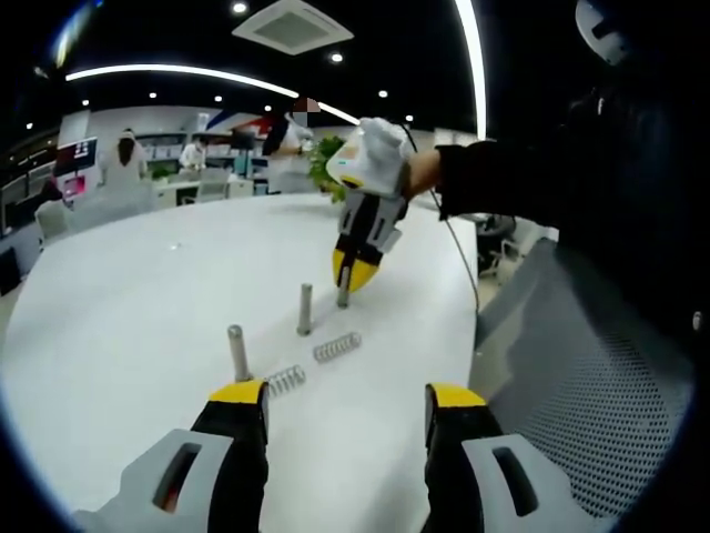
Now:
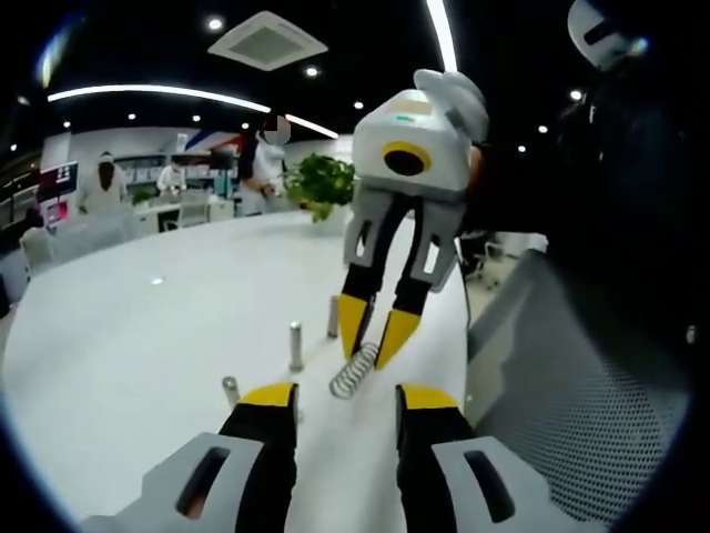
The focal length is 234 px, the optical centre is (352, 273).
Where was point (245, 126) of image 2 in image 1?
[268, 108]
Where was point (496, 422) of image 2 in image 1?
[499, 406]
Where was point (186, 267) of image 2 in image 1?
[203, 237]
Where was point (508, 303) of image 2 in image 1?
[517, 291]
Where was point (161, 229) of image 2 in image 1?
[178, 203]
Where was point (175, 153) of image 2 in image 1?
[196, 132]
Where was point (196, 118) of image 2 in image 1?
[218, 98]
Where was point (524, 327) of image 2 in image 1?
[533, 312]
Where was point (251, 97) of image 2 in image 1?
[275, 80]
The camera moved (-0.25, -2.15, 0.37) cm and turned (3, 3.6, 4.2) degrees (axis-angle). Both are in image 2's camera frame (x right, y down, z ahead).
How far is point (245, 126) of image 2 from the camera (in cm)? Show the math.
Match in image 1: (268, 108)
Lens distortion: too large to triangulate
Depth: about 403.5 cm
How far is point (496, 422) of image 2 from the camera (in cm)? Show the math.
Match in image 1: (499, 406)
Lens distortion: too large to triangulate
Depth: about 16.4 cm
